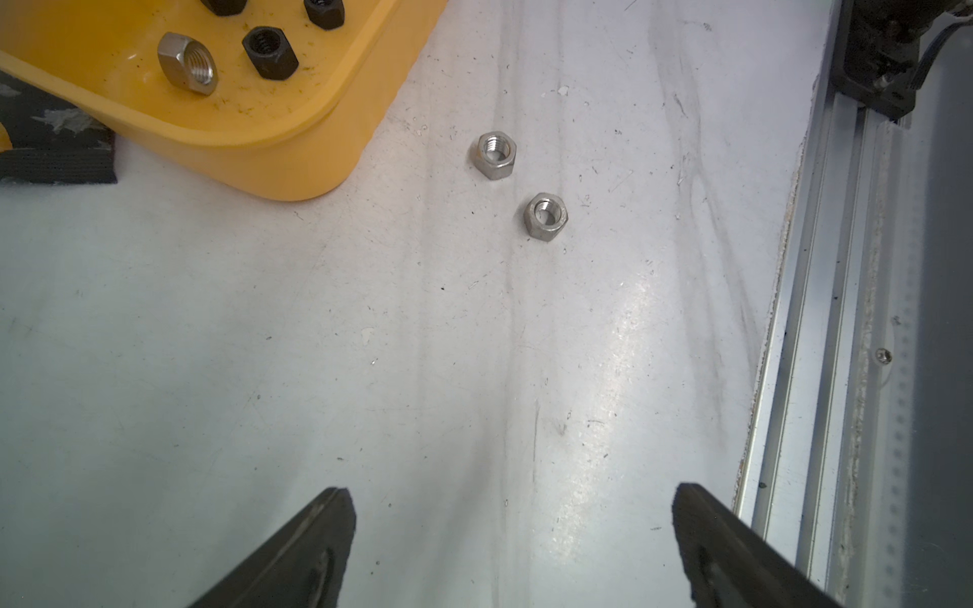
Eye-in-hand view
Query: Project the fingertip-to-shallow yellow-orange plastic storage box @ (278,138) vector onto the approach axis: how long is it?
Result: 8.4 cm
Query: How far apart are the fingertips and the black nut @ (271,55)?
Result: 23.9 cm
Query: My fingers need to get to the silver nut @ (187,62). Left or right, up or down, forward or back, by how much each?
Result: left by 16.4 cm / up by 11.4 cm / forward by 15.2 cm
Query: Gripper-to-shallow yellow-orange plastic storage box alignment offset, please.
Result: left by 8.6 cm / up by 8.2 cm
